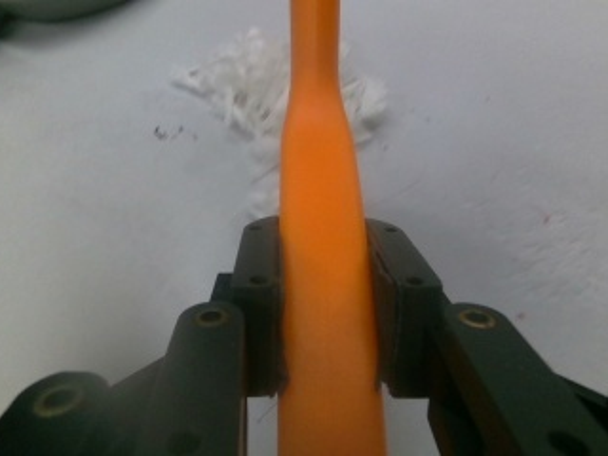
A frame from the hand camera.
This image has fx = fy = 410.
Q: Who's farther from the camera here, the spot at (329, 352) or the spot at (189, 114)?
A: spot at (189, 114)
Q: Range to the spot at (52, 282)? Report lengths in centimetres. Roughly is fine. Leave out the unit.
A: 21
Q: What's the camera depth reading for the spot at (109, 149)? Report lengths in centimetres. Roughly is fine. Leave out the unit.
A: 25
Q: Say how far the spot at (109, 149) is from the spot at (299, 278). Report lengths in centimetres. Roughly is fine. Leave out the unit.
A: 21
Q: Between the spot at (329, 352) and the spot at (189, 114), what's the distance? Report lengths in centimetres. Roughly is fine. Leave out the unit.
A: 21
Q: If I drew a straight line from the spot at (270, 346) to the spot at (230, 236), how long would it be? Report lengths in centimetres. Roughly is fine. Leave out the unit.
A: 14
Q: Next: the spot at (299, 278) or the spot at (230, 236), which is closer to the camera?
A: spot at (299, 278)
